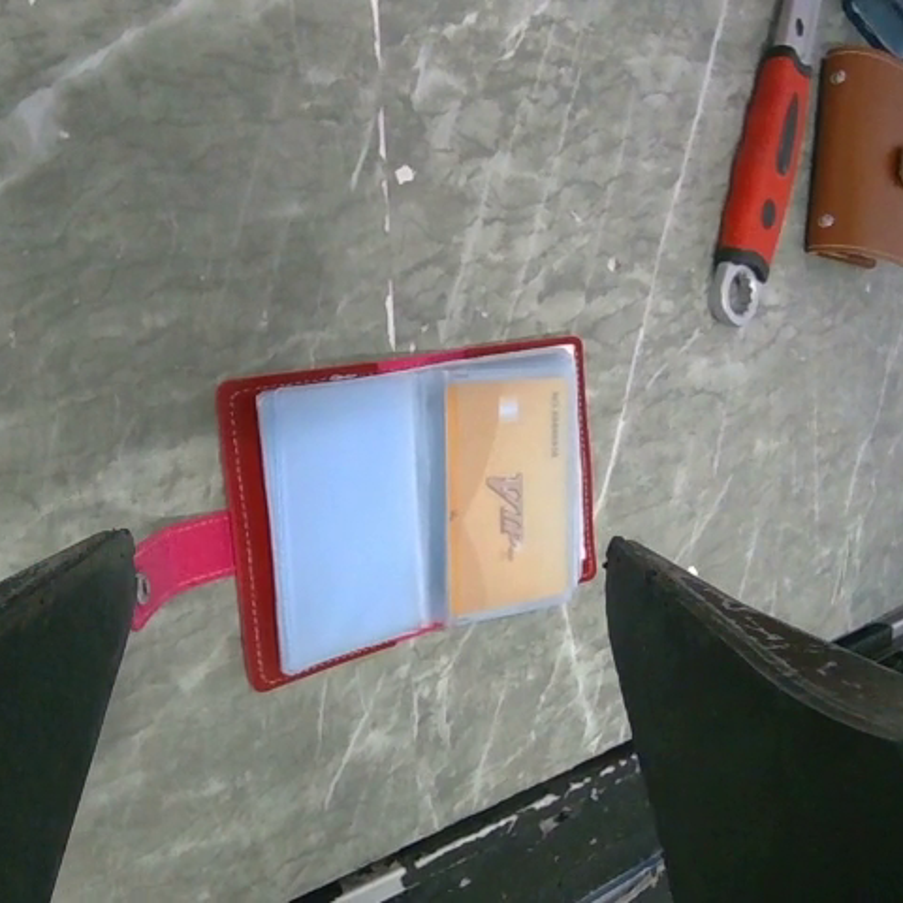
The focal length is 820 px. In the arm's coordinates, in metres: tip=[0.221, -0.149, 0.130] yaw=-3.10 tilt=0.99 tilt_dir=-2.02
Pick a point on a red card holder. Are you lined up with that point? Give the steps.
Red card holder: pixel (205, 550)
Where the gripper would land if it went straight down: (151, 492)
Error right in the picture ≈ 0.017 m
Error up in the picture ≈ -0.019 m
Picture right, in the arm's axes = (cos(yaw), sin(yaw)) = (cos(-3.10), sin(-3.10)) = (-0.999, -0.042)
Picture up, in the arm's axes = (-sin(yaw), cos(yaw)) = (0.042, -0.999)
Move = error right × picture right + error up × picture up = 0.017 × (-0.999, -0.042) + (-0.019) × (0.042, -0.999) = (-0.018, 0.018) m
Goal = tip + move = (0.221, -0.149) + (-0.018, 0.018) = (0.203, -0.131) m
Distance to move = √((-0.018)² + 0.018²) = 0.025 m
Lined up (within 0.02 m)? 0.025 ≥ 0.02, so no
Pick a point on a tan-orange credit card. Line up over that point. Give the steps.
Tan-orange credit card: pixel (510, 546)
Where the gripper would land if it went straight down: (151, 492)
Error right in the picture ≈ 0.131 m
Error up in the picture ≈ -0.025 m
Picture right, in the arm's axes = (cos(yaw), sin(yaw)) = (cos(-3.10), sin(-3.10)) = (-0.999, -0.042)
Picture up, in the arm's axes = (-sin(yaw), cos(yaw)) = (0.042, -0.999)
Move = error right × picture right + error up × picture up = 0.131 × (-0.999, -0.042) + (-0.025) × (0.042, -0.999) = (-0.132, 0.019) m
Goal = tip + move = (0.221, -0.149) + (-0.132, 0.019) = (0.089, -0.130) m
Distance to move = √((-0.132)² + 0.019²) = 0.133 m
Lined up before the move (within 0.02 m)? 0.133 ≥ 0.02, so no
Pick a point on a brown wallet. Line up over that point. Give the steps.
Brown wallet: pixel (870, 85)
Where the gripper would land if it went straight down: (151, 492)
Error right in the picture ≈ 0.367 m
Error up in the picture ≈ 0.197 m
Picture right, in the arm's axes = (cos(yaw), sin(yaw)) = (cos(-3.10), sin(-3.10)) = (-0.999, -0.042)
Picture up, in the arm's axes = (-sin(yaw), cos(yaw)) = (0.042, -0.999)
Move = error right × picture right + error up × picture up = 0.367 × (-0.999, -0.042) + 0.197 × (0.042, -0.999) = (-0.358, -0.212) m
Goal = tip + move = (0.221, -0.149) + (-0.358, -0.212) = (-0.137, -0.361) m
Distance to move = √((-0.358)² + (-0.212)²) = 0.416 m
Lined up before the move (within 0.02 m)? 0.416 ≥ 0.02, so no
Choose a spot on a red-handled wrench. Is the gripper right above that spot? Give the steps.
Red-handled wrench: pixel (776, 111)
Where the gripper would land if it went straight down: (151, 492)
Error right in the picture ≈ 0.291 m
Error up in the picture ≈ 0.169 m
Picture right, in the arm's axes = (cos(yaw), sin(yaw)) = (cos(-3.10), sin(-3.10)) = (-0.999, -0.042)
Picture up, in the arm's axes = (-sin(yaw), cos(yaw)) = (0.042, -0.999)
Move = error right × picture right + error up × picture up = 0.291 × (-0.999, -0.042) + 0.169 × (0.042, -0.999) = (-0.284, -0.181) m
Goal = tip + move = (0.221, -0.149) + (-0.284, -0.181) = (-0.063, -0.330) m
Distance to move = √((-0.284)² + (-0.181)²) = 0.337 m
Lined up (within 0.02 m)? 0.337 ≥ 0.02, so no
